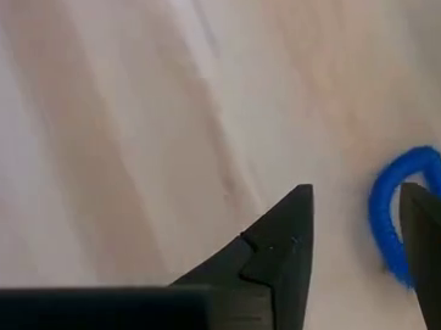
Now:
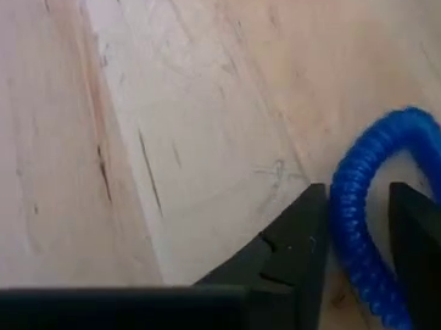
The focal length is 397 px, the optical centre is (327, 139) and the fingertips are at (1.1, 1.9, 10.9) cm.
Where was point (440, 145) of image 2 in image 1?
out of view
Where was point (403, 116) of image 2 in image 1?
[419, 153]
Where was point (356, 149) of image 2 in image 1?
[384, 175]
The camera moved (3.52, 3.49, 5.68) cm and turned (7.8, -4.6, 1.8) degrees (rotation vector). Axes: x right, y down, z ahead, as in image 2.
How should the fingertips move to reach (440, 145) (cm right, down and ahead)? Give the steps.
In image 1: out of view, so can't triangulate
Depth ≈ 10.7 cm
Right of the camera = (x − centre x) × depth ÷ focal length = (440 − 327) × 10.7 ÷ 397 = 3.0 cm
Down from the camera = (y − centre y) × depth ÷ focal length = (145 − 139) × 10.7 ÷ 397 = 0.2 cm
Offset = (right, down, depth) − fingertips = (3.0, 0.2, 10.7) − (1.1, 1.9, 10.9) = (1.9, -1.7, -0.2) cm
Would the fingertips close on that exact spot? maybe
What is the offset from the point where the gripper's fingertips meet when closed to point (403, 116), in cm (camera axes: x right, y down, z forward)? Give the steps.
In image 1: (419, 153)
Lens distortion: small
Without the rotation = (419, 153) rotated by (-7.8, 4.6, -1.8) degrees = (456, 205)
Parallax in y = 205 − 116 = 89 px
Pixels from centre = 205 − 139 = 66 px
Depth = (focal length × move down − pixels from centre × move ahead) ÷ parallax = (397 × 3.49 − 66 × 5.68) ÷ 89 = (1385.53 − 374.88) ÷ 89 = 1010.65 ÷ 89 = 11.4 cm
Right of the camera = (x − centre x) × depth ÷ focal length = (403 − 327) × 11.4 ÷ 397 = 2.2 cm
Down from the camera = (y − centre y) × depth ÷ focal length = (116 − 139) × 11.4 ÷ 397 = -0.7 cm
Offset = (right, down, depth) − fingertips = (2.2, -0.7, 11.4) − (1.1, 1.9, 10.9) = (1.1, -2.6, 0.5) cm
Would the fingertips close on that exact spot? no
